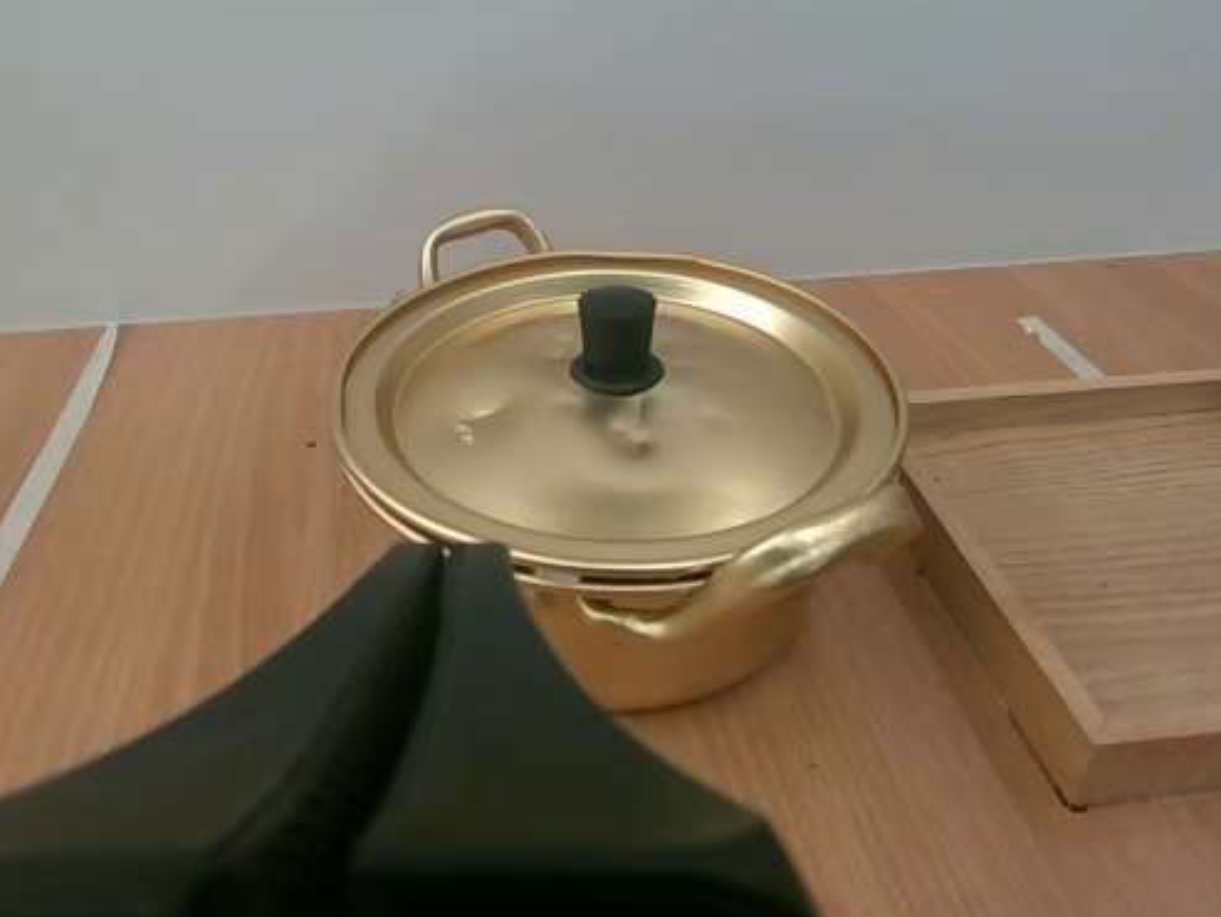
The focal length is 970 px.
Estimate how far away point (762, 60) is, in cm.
45.0
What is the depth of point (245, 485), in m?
0.368
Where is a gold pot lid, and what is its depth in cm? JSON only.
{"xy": [510, 421], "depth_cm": 27.4}
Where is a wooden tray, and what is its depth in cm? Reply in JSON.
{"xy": [1118, 547], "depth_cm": 31.7}
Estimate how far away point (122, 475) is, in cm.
37.3
